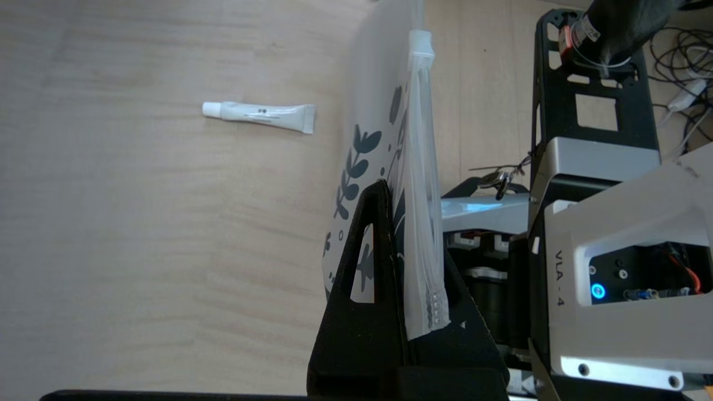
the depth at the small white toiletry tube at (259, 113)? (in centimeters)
About 24.8 cm.
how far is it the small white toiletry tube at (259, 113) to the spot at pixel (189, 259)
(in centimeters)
About 10.5 cm.
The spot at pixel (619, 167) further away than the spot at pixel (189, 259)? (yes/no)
Yes.
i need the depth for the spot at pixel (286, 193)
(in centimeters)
About 23.9 cm.
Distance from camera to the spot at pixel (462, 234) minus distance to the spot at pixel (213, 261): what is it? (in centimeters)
About 63.4 cm.
